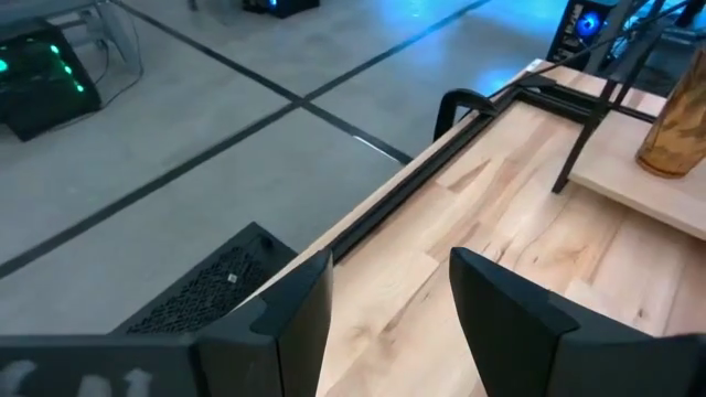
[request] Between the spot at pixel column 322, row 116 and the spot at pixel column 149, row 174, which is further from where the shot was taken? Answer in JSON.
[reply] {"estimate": "spot at pixel column 322, row 116"}
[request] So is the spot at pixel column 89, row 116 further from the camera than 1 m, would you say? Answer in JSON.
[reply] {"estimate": true}
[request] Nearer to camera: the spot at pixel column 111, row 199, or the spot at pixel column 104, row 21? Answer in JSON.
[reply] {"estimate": "spot at pixel column 111, row 199"}
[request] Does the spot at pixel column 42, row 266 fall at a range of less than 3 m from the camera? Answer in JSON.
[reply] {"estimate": true}
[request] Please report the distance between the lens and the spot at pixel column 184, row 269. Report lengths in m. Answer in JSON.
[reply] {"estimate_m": 1.45}
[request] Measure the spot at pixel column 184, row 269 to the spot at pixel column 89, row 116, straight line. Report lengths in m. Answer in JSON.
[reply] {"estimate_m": 1.48}
